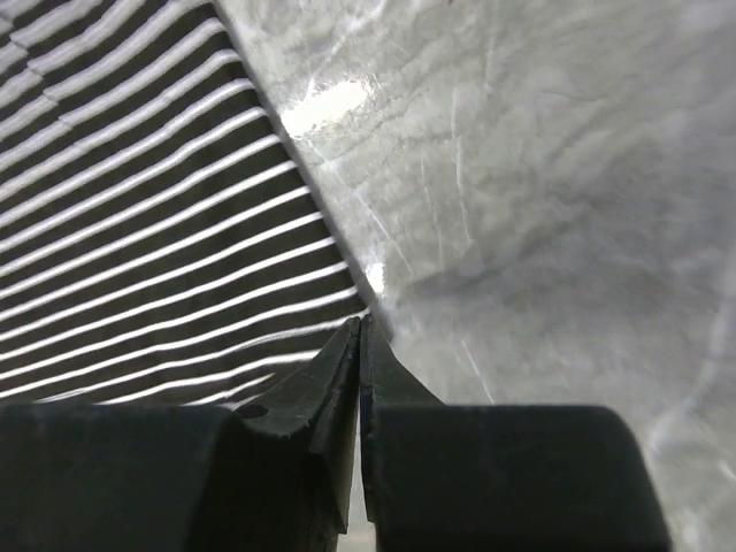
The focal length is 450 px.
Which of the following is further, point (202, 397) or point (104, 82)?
point (202, 397)

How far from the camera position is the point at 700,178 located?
13.1cm

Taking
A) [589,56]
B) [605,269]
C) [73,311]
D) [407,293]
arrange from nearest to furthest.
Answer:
[589,56], [605,269], [407,293], [73,311]

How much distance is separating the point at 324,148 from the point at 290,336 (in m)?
0.08

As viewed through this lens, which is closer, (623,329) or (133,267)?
(623,329)

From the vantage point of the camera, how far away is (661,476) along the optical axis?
0.17 meters

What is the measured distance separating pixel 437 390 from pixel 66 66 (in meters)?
0.19

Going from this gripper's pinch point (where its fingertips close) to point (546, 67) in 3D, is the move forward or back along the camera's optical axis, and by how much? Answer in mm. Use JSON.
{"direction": "back", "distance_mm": 19}

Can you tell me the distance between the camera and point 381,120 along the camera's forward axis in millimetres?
147

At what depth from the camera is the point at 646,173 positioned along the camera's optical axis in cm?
13.4

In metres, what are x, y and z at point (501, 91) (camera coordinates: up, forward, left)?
(0.055, 0.135, -0.038)

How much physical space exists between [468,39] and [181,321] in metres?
0.16

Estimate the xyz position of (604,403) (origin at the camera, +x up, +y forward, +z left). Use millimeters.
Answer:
(-47, 164, -83)

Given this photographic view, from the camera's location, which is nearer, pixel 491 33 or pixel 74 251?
pixel 491 33

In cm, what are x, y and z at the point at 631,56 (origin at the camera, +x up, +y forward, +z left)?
(6.0, 12.4, -7.1)

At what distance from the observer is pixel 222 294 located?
0.19m

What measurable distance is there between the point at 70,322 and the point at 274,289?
0.374 ft

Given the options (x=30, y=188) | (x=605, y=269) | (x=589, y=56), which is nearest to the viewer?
(x=589, y=56)

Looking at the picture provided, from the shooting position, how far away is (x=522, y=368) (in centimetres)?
16.7

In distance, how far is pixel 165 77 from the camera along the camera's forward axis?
0.522 feet

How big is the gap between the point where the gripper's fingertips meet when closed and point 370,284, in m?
0.03

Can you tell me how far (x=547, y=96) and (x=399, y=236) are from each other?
6.4cm

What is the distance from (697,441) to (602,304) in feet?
0.21

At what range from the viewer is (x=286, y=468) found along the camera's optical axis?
4.9cm

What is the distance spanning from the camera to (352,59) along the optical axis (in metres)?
0.14

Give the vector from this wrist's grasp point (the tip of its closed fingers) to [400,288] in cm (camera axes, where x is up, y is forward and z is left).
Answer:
(1.3, 1.8, -1.4)

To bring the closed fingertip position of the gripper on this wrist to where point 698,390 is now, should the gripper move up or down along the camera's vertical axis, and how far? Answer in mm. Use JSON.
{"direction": "down", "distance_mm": 22}
